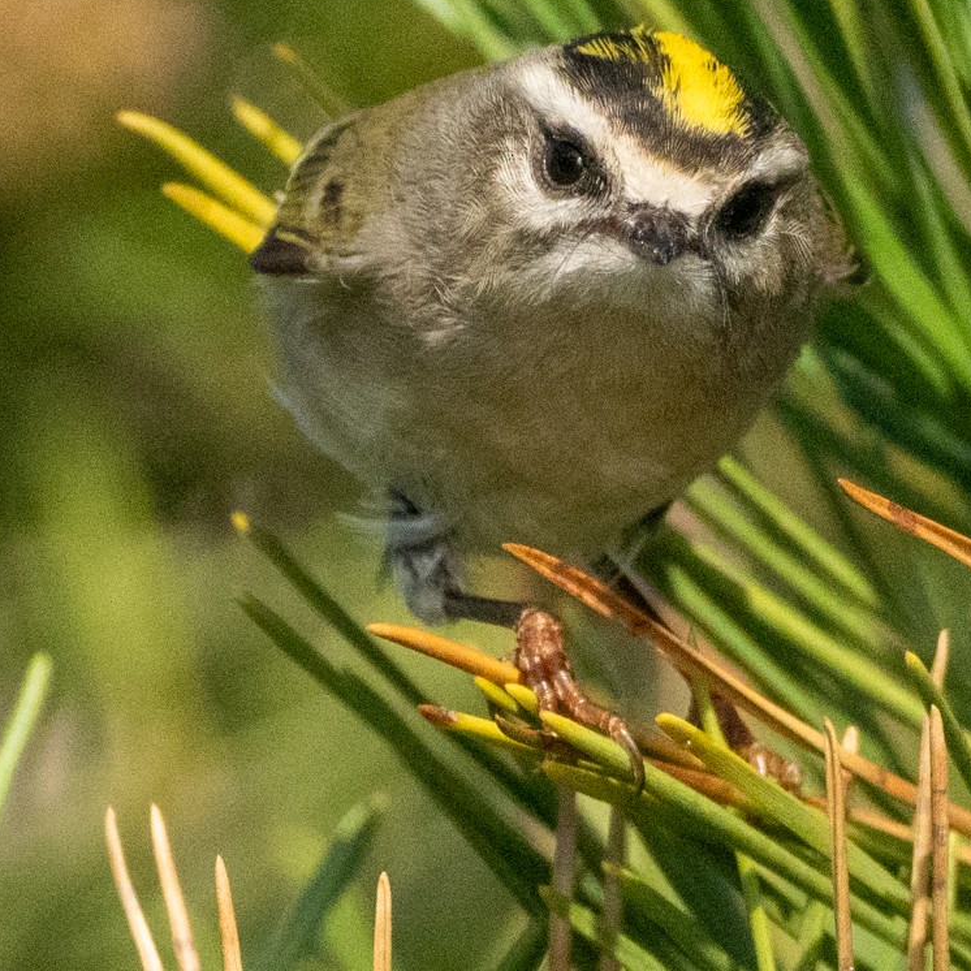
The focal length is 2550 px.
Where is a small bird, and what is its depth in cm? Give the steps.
Pixel: (542, 296)
Edge pixels: (339, 458), (771, 108)
Size in pixels = sqrt((771 - 339)**2 + (458 - 108)**2) = 556 px
Actual size ~ 4.9 cm
Distance = focal length * actual size / size in pixels = 2550 * 4.9 / 556 = 22.5 cm
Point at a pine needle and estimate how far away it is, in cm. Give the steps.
Pixel: (203, 167)
Edge pixels: (124, 109), (272, 218)
Size in pixels = sqrt((272 - 124)**2 + (218 - 109)**2) = 184 px
Actual size ~ 1.4 cm
Distance = focal length * actual size / size in pixels = 2550 * 1.4 / 184 = 19.4 cm
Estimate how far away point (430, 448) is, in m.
0.228
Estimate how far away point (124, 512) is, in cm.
22.9
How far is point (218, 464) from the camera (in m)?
0.243
